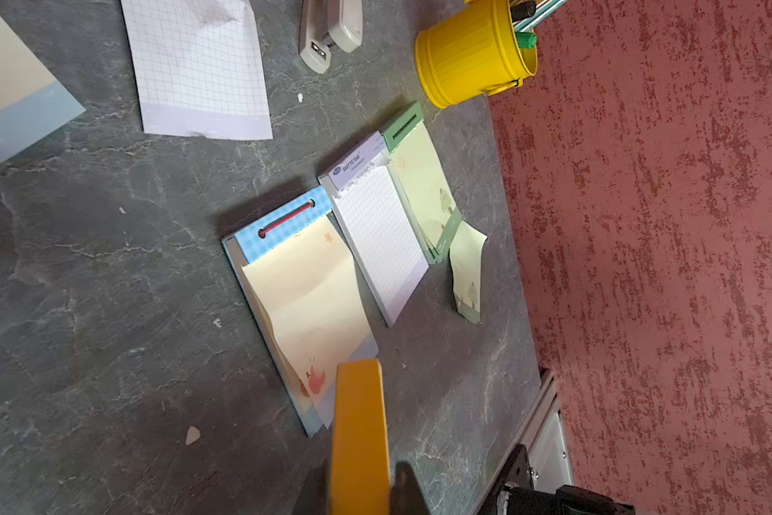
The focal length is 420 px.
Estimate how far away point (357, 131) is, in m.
0.394
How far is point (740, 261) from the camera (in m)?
0.584
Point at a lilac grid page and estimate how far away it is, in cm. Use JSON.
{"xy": [185, 4], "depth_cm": 25.9}
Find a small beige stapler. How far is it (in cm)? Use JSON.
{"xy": [333, 4], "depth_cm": 32.7}
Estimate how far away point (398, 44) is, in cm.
47.7
